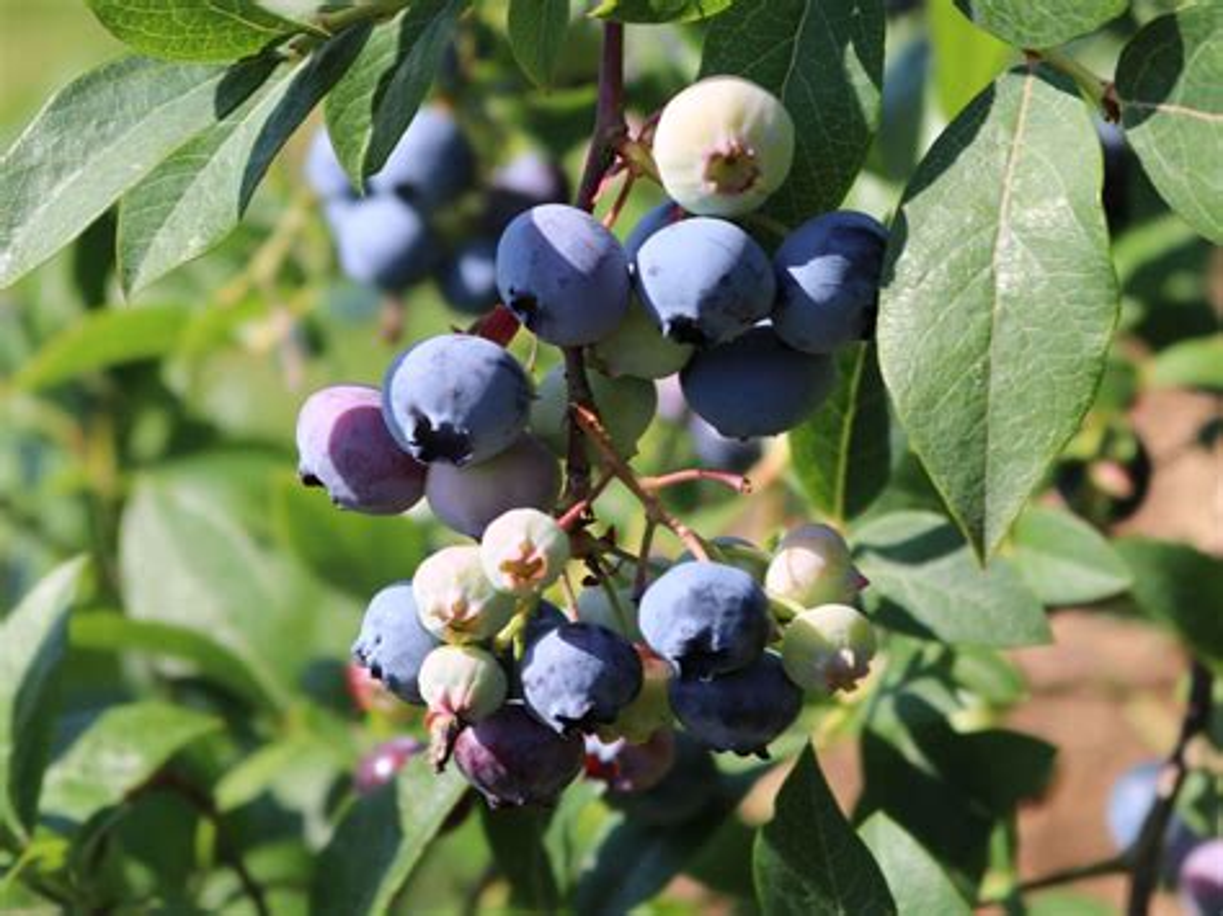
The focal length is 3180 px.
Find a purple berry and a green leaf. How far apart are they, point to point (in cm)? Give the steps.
Purple berry: at (455, 398), depth ≈ 30.7 cm
Green leaf: at (997, 298), depth ≈ 31.2 cm
Offset in the image plane ≈ 5.4 cm
Depth offset = 31.2 - 30.7 = 0.5 cm
Distance = √(offset in the image plane² + depth offset²) = √(5.4² + 0.5²) = 5.4 cm
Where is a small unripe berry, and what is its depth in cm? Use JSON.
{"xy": [723, 145], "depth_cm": 31.0}
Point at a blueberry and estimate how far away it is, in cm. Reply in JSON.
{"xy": [757, 385], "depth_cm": 32.0}
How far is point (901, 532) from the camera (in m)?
0.41
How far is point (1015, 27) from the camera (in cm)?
32.5
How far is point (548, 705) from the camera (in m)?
0.31
